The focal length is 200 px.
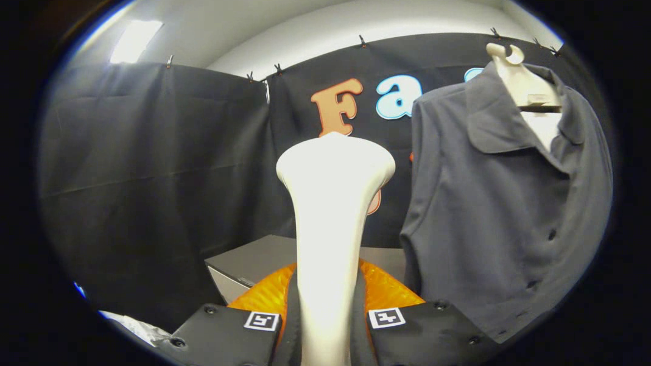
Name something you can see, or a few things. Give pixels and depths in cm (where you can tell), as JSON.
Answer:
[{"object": "hanging grey shirt", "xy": [497, 201]}, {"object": "white steamer", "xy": [330, 220], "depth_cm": 11.7}]

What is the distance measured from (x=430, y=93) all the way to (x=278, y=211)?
102.9 cm

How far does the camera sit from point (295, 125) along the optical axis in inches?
42.87

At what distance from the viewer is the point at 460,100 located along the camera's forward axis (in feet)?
0.652

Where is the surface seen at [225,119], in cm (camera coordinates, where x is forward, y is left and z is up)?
(89.5, 52.3, 37.9)

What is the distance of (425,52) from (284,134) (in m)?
0.939

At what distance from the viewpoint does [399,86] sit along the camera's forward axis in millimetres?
769

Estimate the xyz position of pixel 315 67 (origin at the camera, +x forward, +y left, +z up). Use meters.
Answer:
(0.984, 0.057, 0.777)

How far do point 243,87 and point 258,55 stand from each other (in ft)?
2.270

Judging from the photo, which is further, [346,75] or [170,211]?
[346,75]

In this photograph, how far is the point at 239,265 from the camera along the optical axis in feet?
1.590

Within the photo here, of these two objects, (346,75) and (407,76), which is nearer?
(407,76)

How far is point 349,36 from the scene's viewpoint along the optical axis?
89.6cm

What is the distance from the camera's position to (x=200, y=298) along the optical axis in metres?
0.635

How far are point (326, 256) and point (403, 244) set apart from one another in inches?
7.21

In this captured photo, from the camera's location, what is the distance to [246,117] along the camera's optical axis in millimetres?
1017

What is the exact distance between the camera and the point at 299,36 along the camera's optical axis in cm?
110.3

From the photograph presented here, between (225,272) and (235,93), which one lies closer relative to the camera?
(225,272)
